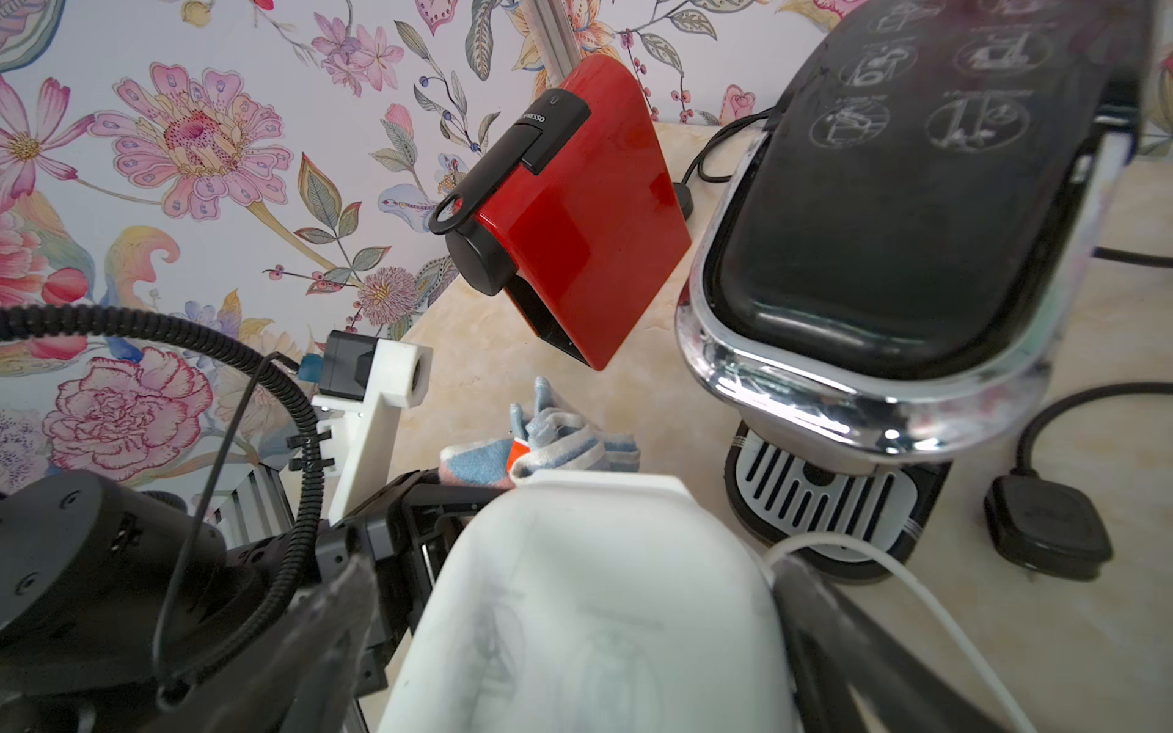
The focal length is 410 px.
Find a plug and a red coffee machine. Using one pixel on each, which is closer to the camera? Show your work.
Plug: pixel (1048, 532), depth ≈ 21.0 cm
Red coffee machine: pixel (559, 222), depth ≈ 33.2 cm
Compare the depths: 21.0 < 33.2
Closer: plug
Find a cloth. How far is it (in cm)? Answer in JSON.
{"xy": [503, 459], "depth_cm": 20.1}
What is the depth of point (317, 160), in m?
0.514
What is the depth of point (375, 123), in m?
0.542
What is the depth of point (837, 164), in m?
0.130
